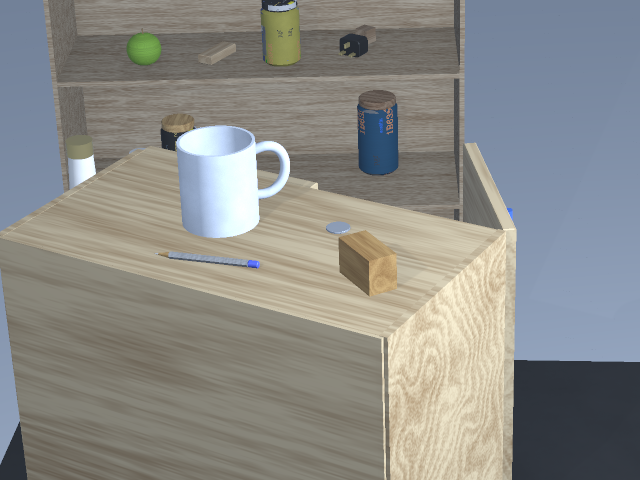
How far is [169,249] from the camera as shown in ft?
5.537

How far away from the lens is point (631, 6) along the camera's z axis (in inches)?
231.82

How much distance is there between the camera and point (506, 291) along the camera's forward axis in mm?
1733

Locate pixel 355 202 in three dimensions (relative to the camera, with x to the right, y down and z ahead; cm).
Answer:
(3.6, -3.8, 176.8)

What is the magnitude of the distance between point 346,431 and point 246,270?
0.595 feet

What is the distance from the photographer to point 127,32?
3434mm

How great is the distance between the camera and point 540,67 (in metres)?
5.410

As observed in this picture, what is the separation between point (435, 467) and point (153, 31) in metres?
1.921

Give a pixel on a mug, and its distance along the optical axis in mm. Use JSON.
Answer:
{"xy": [223, 180], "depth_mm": 1681}

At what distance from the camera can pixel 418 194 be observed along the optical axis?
10.990 feet

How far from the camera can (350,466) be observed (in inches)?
62.97

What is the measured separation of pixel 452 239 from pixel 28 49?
165.80 inches

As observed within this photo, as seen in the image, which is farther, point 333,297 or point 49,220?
point 49,220

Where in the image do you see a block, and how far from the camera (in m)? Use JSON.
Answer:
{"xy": [367, 263], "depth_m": 1.576}

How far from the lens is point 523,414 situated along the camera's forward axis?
1970mm

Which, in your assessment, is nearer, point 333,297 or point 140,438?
point 333,297

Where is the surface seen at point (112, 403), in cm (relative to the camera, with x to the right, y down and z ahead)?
(-20.5, 16.2, 173.5)

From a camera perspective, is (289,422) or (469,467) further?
(469,467)

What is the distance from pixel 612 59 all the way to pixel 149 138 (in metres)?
2.318
